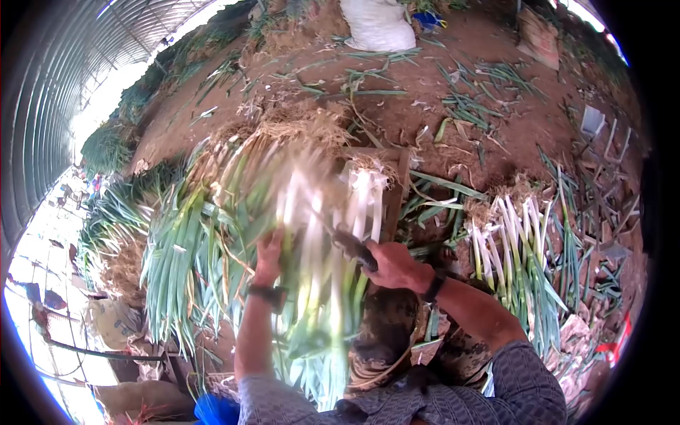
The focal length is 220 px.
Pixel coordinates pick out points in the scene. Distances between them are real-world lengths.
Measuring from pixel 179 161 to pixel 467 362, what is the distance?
2.301m

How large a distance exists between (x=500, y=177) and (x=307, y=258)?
96.4 centimetres

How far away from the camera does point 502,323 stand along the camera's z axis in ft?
0.773

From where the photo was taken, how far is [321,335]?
0.540 m

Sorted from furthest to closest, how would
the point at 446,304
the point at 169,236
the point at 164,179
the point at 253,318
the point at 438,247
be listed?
the point at 164,179, the point at 438,247, the point at 169,236, the point at 253,318, the point at 446,304

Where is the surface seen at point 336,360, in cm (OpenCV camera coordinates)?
(2.8, 42.9, 48.4)

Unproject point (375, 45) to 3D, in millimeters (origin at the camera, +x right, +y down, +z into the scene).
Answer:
(379, -1219, 1311)

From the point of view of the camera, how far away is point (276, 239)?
1.636 ft

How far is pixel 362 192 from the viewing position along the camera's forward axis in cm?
51.0

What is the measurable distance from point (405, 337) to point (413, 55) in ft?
5.683

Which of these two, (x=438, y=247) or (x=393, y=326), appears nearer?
(x=393, y=326)

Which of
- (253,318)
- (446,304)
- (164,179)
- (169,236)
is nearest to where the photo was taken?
(446,304)

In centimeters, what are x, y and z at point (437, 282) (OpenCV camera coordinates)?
(20.6, 14.5, 34.5)

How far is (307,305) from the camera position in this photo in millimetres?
543

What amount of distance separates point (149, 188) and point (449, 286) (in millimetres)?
2134

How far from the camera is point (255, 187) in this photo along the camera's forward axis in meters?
0.687

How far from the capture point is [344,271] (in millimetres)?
522

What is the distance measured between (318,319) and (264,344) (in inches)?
8.57

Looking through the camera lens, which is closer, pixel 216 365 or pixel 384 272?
pixel 384 272

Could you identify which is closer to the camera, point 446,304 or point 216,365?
point 446,304

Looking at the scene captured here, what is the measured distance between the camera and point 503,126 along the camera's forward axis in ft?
2.896

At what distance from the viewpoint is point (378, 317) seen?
0.407 m

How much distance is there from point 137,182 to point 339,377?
6.872 ft
